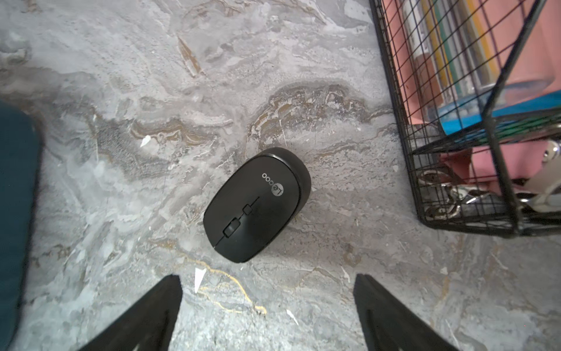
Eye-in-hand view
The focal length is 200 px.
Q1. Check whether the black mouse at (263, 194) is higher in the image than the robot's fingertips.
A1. yep

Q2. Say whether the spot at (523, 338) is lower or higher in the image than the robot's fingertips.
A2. lower

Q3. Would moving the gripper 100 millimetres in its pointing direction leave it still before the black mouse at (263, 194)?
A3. nope

